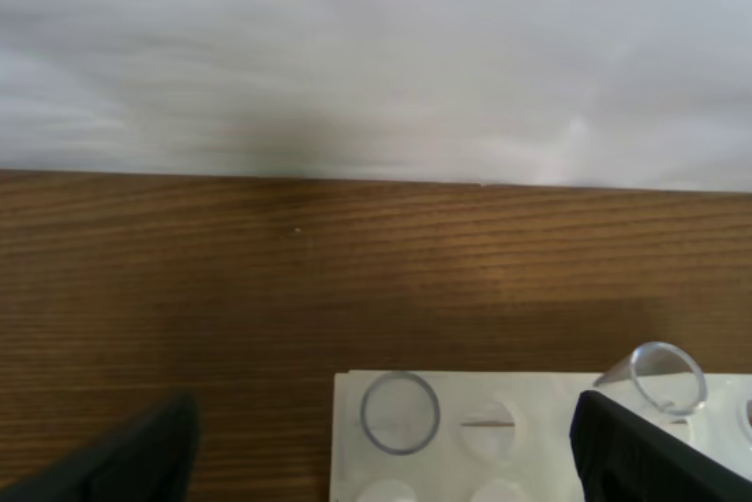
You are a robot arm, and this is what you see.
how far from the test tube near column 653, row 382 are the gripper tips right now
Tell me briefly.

About 94 millimeters from the test tube near column 653, row 382.

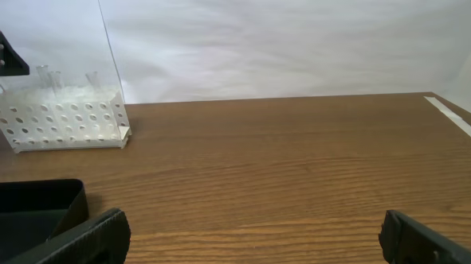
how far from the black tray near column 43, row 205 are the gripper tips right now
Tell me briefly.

About 352 millimeters from the black tray near column 43, row 205.

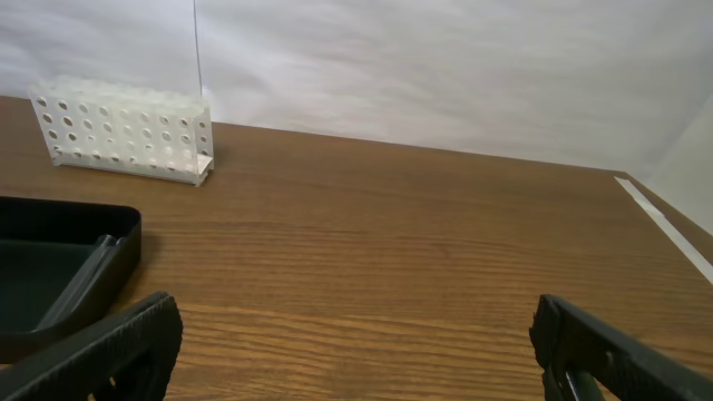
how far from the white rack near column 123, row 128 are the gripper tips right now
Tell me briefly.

About 429 millimeters from the white rack near column 123, row 128.

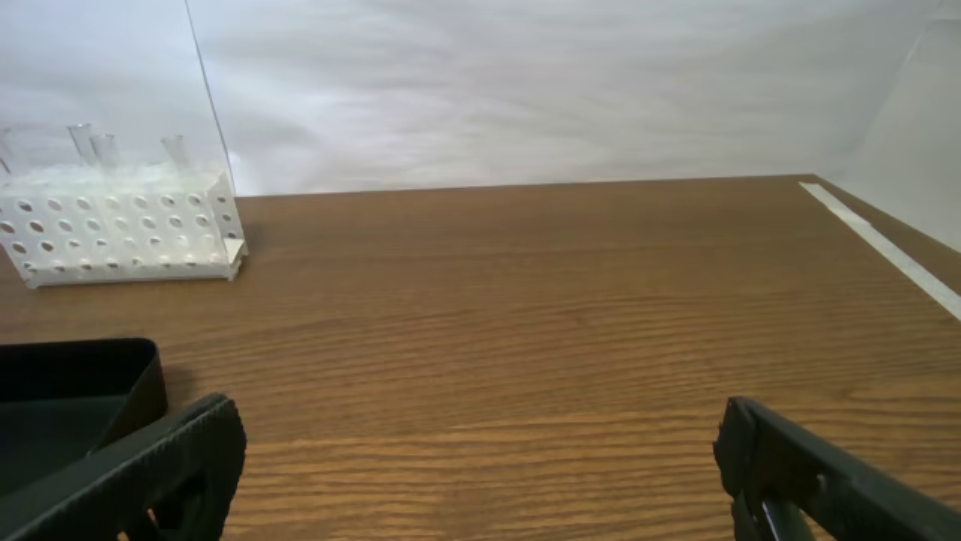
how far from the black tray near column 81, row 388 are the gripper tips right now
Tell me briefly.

About 352 millimeters from the black tray near column 81, row 388.

